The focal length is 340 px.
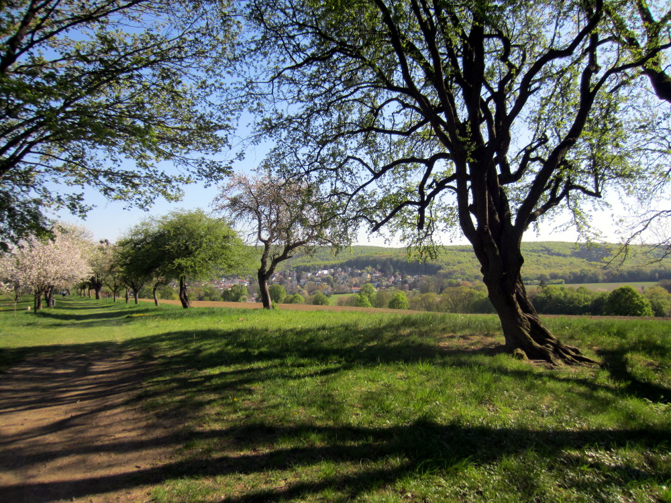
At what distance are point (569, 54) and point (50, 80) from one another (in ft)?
38.3

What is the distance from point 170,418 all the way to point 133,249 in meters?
23.8

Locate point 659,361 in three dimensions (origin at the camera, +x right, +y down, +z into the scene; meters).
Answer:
(6.03, 2.06, 6.25)

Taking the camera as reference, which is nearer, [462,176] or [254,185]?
[462,176]

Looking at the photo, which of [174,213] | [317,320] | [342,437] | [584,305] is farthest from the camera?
[174,213]

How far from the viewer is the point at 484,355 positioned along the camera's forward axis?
285 inches

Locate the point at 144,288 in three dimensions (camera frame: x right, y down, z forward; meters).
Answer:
(-38.18, 7.31, 67.12)

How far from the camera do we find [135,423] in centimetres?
502

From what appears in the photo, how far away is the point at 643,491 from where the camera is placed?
9.43ft

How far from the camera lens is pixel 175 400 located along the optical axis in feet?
19.1

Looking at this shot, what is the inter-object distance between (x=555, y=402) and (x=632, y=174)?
825 cm

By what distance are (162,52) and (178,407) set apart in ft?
29.2

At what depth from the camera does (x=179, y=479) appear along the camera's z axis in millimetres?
3457

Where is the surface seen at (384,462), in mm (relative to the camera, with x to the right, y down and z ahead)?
(519, 2222, 3533)

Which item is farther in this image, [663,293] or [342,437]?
[663,293]

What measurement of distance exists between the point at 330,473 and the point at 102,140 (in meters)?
9.09

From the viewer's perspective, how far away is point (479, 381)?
5.42 metres

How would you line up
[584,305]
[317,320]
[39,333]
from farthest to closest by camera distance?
[584,305] → [39,333] → [317,320]

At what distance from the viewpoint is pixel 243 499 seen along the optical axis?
3.08 meters

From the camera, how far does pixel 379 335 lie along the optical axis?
9.56 metres

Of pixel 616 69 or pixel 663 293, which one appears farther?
pixel 663 293

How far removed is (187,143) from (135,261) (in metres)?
17.7

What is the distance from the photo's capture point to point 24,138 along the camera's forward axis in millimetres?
8758
